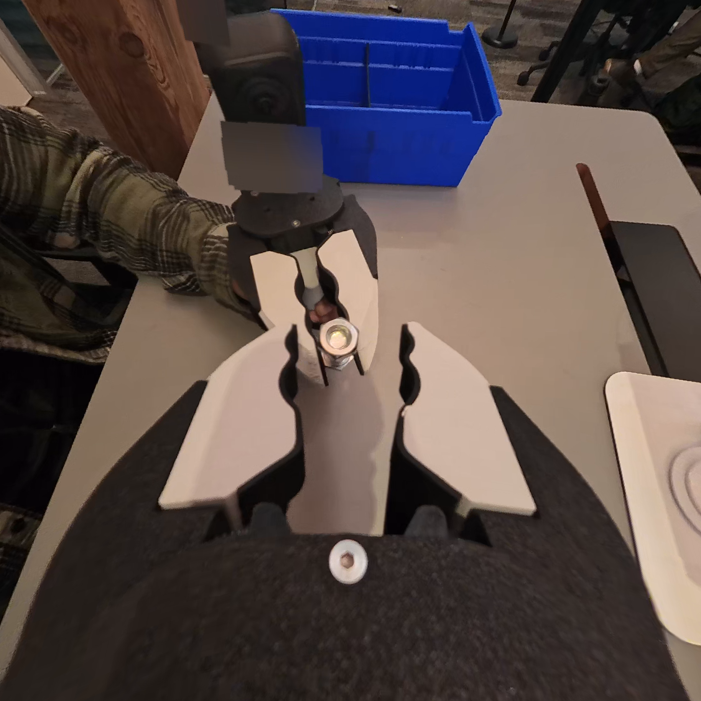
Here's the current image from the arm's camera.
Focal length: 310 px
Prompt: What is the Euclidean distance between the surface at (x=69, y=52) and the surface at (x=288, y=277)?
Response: 0.718 m.

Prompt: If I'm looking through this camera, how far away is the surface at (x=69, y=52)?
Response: 0.517 m.

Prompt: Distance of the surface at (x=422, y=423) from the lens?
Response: 0.079 m.

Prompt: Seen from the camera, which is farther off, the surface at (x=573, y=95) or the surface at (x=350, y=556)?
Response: The surface at (x=573, y=95).

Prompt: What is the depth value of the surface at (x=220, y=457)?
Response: 0.070 m.

